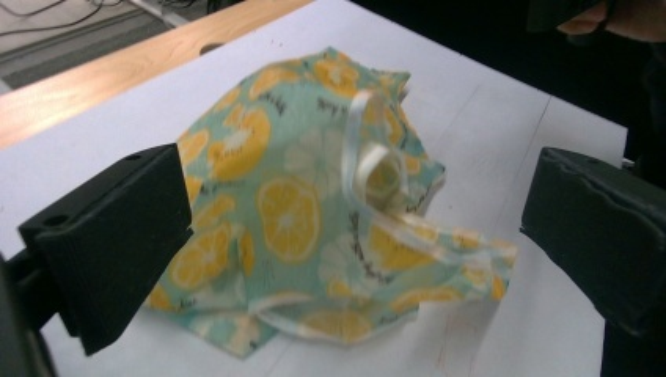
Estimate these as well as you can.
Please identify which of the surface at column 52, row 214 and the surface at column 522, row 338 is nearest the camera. The surface at column 52, row 214.
